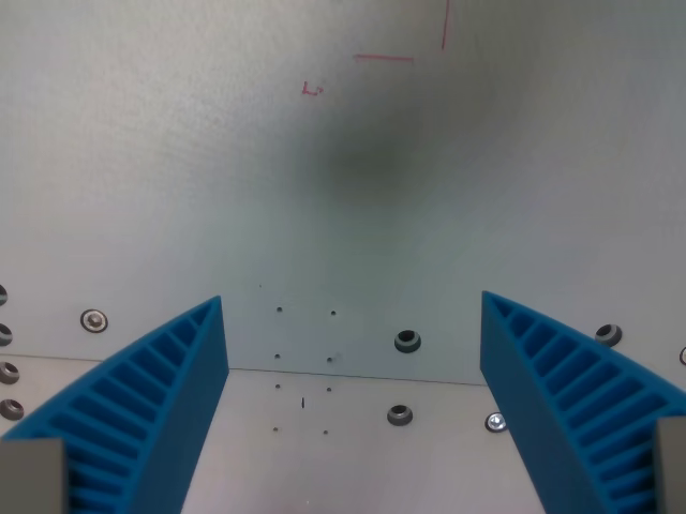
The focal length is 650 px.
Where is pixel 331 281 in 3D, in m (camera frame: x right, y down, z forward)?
(-0.008, 0.009, 0.334)

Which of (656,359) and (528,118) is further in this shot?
(656,359)

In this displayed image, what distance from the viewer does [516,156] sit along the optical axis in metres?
0.308

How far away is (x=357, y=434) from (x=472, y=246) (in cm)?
12.9

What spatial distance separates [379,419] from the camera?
0.369 metres

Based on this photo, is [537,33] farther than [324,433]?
No

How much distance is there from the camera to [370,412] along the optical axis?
0.367 metres

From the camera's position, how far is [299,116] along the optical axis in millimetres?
299

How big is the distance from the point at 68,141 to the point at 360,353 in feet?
0.589

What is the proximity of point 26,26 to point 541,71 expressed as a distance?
22.6 centimetres

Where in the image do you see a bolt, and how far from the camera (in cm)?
(609, 334), 34.9 cm

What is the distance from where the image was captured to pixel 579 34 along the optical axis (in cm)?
28.6

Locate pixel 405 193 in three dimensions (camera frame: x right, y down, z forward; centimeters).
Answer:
(2.9, -3.5, 31.5)

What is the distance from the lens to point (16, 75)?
0.949ft

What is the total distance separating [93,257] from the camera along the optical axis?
12.83 inches

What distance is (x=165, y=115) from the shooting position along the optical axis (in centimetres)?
29.8

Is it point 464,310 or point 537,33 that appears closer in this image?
point 537,33

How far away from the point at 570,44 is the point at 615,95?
0.033 meters

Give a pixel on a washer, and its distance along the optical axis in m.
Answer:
[94,319], 0.340 m
